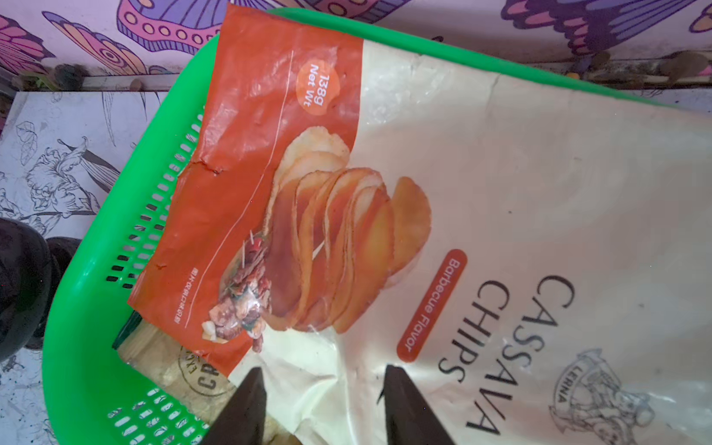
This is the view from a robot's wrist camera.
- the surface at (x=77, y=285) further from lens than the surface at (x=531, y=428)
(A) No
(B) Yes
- B
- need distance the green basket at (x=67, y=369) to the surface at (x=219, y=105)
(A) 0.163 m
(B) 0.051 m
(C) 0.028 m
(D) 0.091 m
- A
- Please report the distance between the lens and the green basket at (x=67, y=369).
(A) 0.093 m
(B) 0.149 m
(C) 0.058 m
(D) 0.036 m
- B
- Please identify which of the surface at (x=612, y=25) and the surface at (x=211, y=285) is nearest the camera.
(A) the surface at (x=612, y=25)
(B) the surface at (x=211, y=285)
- B
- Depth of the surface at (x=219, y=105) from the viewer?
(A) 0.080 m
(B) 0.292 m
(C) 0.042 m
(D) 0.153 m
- D
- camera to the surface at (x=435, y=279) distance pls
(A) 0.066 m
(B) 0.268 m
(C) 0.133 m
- C
